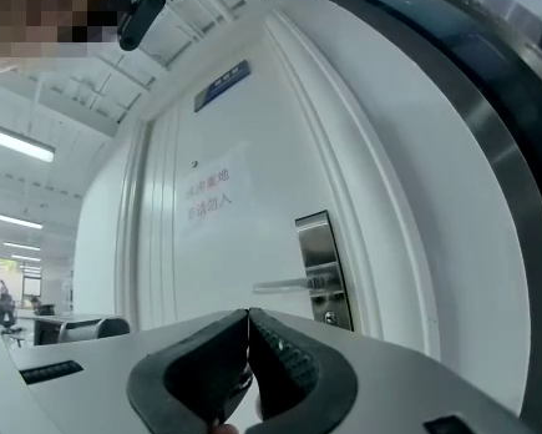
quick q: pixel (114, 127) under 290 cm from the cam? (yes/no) yes
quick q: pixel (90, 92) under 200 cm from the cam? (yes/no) yes
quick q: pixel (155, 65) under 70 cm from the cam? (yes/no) no
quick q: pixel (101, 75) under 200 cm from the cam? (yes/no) yes
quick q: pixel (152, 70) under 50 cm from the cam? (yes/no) no
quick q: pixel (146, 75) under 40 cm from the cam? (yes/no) no
